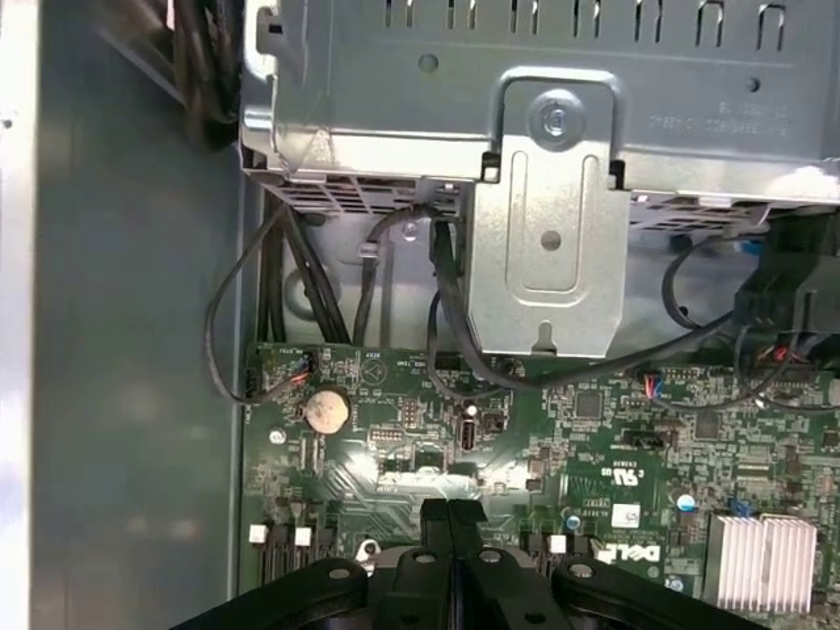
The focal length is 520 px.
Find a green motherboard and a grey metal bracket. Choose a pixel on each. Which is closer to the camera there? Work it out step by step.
Green motherboard: pixel (582, 462), depth ≈ 24.9 cm
Grey metal bracket: pixel (546, 242), depth ≈ 16.1 cm
Comparison: 16.1 < 24.9
Closer to the camera: grey metal bracket
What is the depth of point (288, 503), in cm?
24.9
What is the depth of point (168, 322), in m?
0.17
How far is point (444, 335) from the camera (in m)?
0.26
